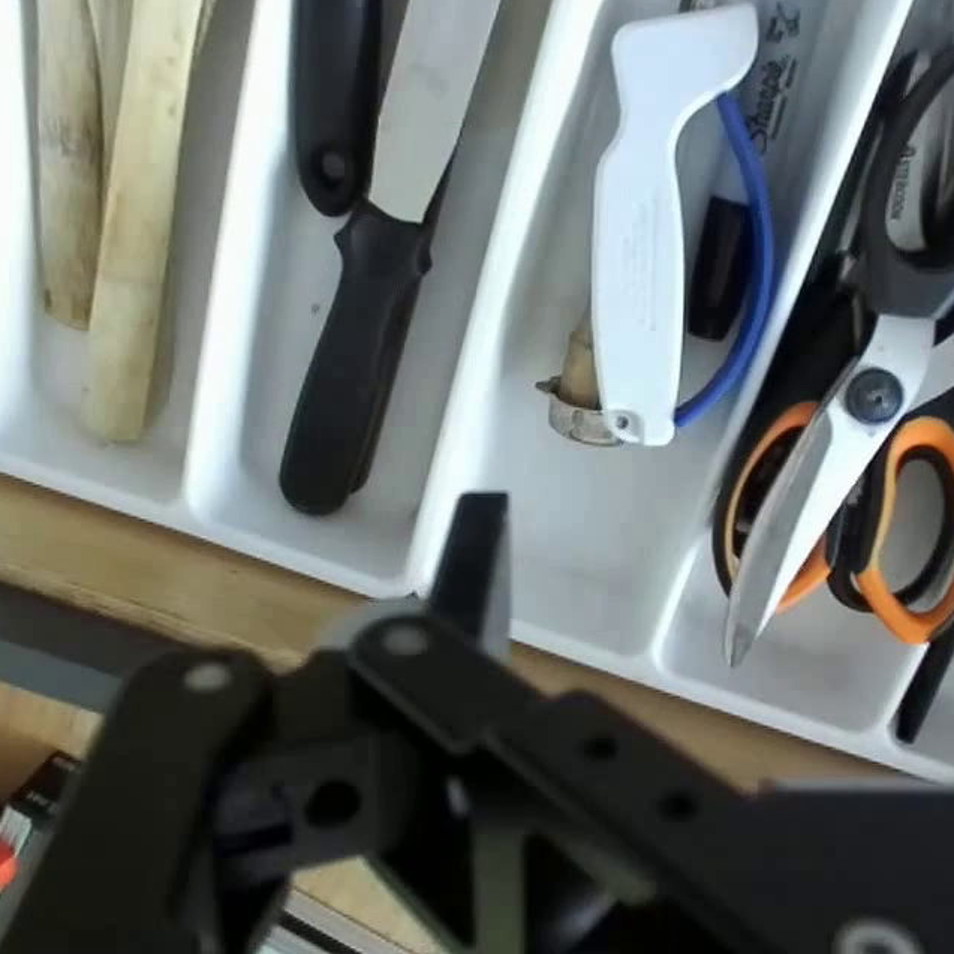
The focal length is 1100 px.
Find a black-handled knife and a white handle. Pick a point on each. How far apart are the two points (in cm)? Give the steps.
Black-handled knife: at (348, 113), depth ≈ 37.5 cm
White handle: at (680, 57), depth ≈ 35.1 cm
Difference across the image ≈ 11.2 cm
Depth difference = 37.5 − 35.1 = 2.4 cm
Total distance = √(difference across the image² + depth difference²) = √(11.2² + 2.4²) = 11.5 cm
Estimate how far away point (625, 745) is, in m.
0.092
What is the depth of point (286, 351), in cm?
42.6
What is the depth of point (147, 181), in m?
0.386
